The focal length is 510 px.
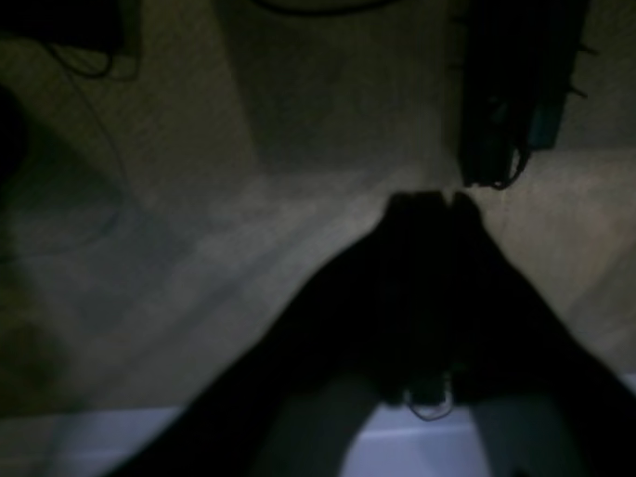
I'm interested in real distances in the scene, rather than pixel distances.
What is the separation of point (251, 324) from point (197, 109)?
48.9 cm

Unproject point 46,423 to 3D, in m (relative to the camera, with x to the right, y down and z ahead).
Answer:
(-0.695, 0.488, 1.465)

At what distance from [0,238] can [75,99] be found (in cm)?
36.0

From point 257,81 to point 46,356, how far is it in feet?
2.877

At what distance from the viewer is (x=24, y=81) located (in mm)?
780

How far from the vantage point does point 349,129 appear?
754mm

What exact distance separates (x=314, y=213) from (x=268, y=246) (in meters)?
0.119

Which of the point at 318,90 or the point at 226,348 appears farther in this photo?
the point at 226,348

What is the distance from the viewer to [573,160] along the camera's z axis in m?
0.727

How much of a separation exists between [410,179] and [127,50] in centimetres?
42.3

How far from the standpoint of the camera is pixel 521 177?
763mm

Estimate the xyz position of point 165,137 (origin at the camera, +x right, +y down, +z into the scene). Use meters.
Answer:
(-0.217, -0.148, 0.811)

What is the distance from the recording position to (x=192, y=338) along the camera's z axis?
1.147 meters

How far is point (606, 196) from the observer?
760 mm

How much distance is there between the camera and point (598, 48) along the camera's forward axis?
2.017ft

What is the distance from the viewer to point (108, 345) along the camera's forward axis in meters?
1.199

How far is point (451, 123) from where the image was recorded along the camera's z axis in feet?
2.372

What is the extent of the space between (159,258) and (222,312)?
17.0 centimetres

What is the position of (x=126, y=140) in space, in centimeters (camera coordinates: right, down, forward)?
(-27.5, -14.4, 82.4)

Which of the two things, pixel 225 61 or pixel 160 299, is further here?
pixel 160 299
